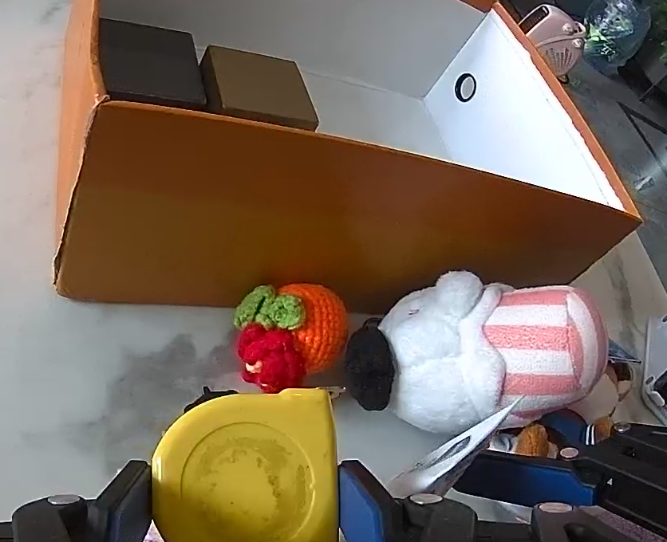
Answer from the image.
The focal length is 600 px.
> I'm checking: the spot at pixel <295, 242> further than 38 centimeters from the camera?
No.
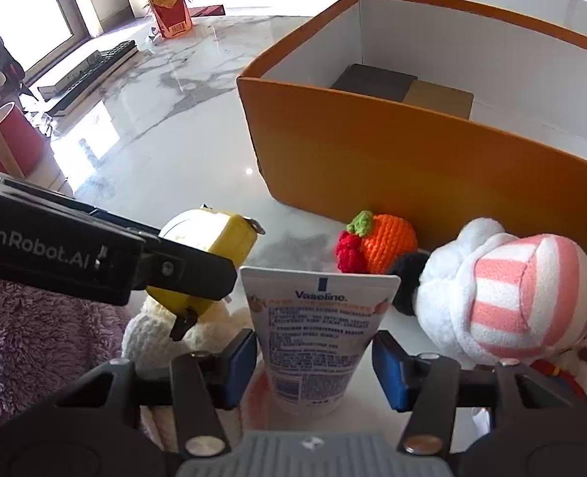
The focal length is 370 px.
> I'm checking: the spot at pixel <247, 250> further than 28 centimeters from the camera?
No.
